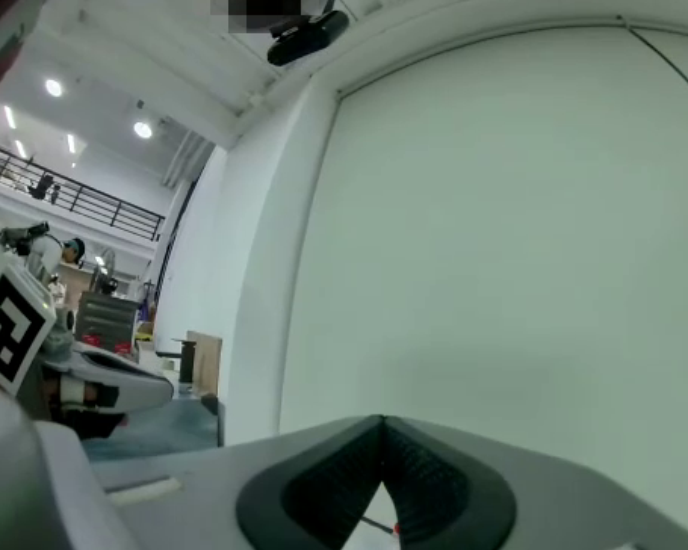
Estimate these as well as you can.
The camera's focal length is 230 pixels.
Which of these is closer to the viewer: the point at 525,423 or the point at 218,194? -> The point at 525,423.
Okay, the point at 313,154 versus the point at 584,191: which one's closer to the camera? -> The point at 584,191.
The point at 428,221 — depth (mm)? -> 633mm.
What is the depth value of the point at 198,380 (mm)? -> 878mm.
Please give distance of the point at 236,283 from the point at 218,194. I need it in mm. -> 1152mm.
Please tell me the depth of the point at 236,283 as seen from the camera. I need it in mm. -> 850mm.
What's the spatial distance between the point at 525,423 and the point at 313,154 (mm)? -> 1356mm.
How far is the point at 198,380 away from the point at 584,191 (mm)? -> 1483mm.
